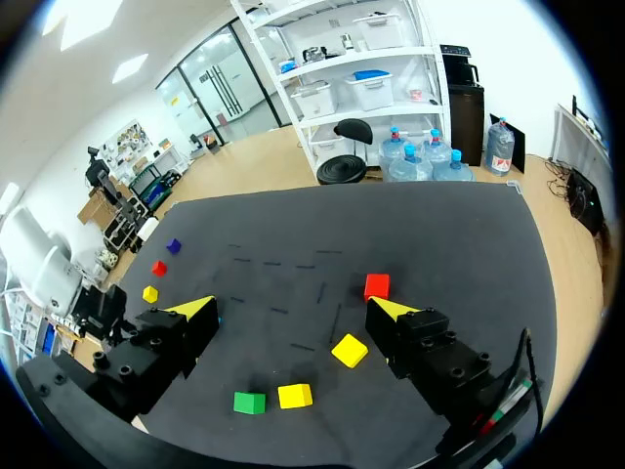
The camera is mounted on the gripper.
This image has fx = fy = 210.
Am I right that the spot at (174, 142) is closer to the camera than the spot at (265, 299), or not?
No
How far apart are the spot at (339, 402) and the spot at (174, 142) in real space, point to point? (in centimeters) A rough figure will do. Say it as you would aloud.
Five hundred nineteen centimetres
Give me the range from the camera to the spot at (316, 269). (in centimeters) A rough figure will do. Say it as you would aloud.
Thirty-three centimetres
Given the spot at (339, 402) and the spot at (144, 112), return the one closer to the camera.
The spot at (339, 402)
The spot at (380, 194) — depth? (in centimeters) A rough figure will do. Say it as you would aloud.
Thirty-eight centimetres
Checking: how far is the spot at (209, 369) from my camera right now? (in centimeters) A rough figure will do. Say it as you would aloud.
Twenty-six centimetres
